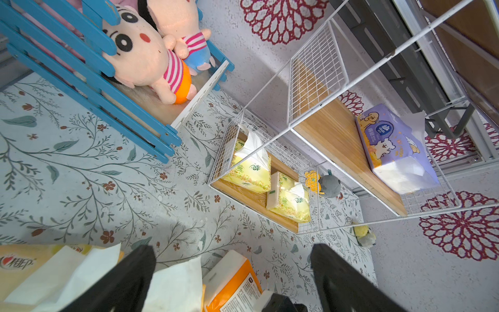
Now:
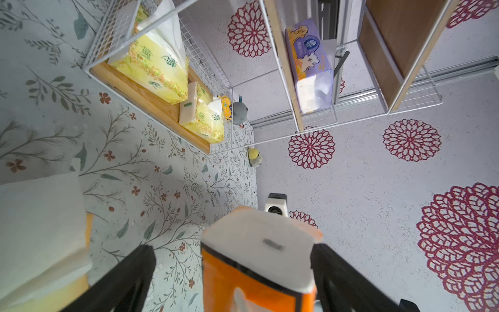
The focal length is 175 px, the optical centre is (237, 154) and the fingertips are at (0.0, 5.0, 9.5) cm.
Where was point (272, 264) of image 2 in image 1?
out of view
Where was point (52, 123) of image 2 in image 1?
[192, 220]
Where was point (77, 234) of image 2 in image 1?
[196, 298]
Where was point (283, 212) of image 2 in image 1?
out of view
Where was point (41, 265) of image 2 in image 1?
out of view
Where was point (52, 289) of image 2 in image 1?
out of view
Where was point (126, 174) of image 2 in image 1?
[227, 253]
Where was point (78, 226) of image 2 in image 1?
[197, 293]
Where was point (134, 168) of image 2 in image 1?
[232, 248]
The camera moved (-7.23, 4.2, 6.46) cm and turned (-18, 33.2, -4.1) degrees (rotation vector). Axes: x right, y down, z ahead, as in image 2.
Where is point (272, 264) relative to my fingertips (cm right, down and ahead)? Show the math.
Same point in image 1: out of view, so can't triangulate
Depth: about 12.8 cm
Right of the camera: about 2.6 cm
Down from the camera: about 7.5 cm
Offset = (right, down, depth) - fingertips = (2.6, 7.5, 12.8) - (0.0, 5.0, 9.5) = (2.6, 2.5, 3.3) cm
Is that point where the fingertips would close? no
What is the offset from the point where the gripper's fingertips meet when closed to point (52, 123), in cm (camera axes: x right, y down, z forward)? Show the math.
Same point in image 1: (192, 220)
Lens distortion: small, but non-square pixels can throw off triangulation
Depth: about 19.1 cm
Right of the camera: about -20.3 cm
Down from the camera: about -3.2 cm
Offset = (right, down, depth) - fingertips = (-20.3, -3.2, 19.1) - (0.0, 5.0, 9.5) = (-20.3, -8.2, 9.6) cm
Is that point where the fingertips would close? no
